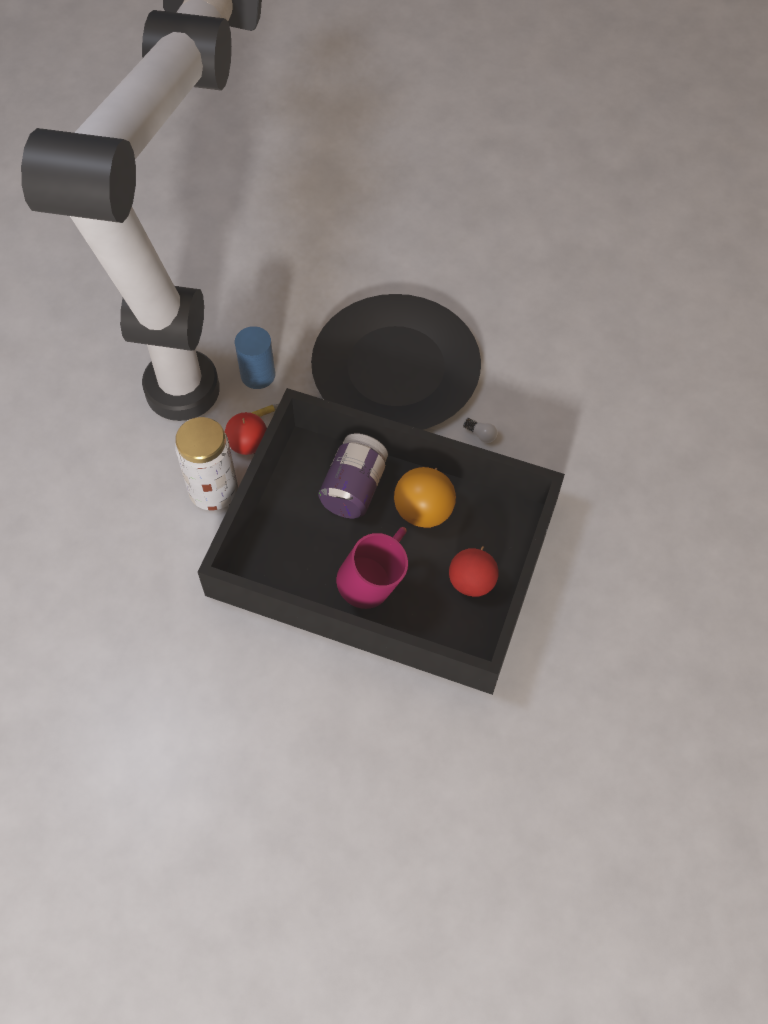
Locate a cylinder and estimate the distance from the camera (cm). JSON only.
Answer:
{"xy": [255, 357], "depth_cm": 160.4}

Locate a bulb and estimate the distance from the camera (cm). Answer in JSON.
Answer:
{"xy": [481, 430], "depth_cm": 161.3}

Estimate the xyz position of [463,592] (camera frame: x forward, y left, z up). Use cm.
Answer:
(148.9, -10.4, -10.5)

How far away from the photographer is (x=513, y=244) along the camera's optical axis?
71.11 inches

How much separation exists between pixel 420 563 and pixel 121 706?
0.430 metres

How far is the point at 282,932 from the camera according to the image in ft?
4.323

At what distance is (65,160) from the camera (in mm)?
1115

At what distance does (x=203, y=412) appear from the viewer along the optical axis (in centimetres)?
164.4

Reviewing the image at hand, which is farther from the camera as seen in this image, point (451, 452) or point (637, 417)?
point (637, 417)

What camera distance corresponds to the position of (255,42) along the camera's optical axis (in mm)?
2021

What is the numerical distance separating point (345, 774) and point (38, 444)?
0.649m

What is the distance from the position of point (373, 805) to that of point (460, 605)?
287 millimetres

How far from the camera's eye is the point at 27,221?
1822 mm

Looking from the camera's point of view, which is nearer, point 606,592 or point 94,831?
point 94,831

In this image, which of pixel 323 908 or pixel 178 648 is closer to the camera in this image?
pixel 323 908

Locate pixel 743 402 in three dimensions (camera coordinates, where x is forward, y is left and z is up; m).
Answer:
(1.668, -0.525, 0.160)

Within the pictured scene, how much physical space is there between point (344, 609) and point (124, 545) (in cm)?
31.5

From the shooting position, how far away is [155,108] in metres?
1.249

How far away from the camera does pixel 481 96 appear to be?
1961 mm
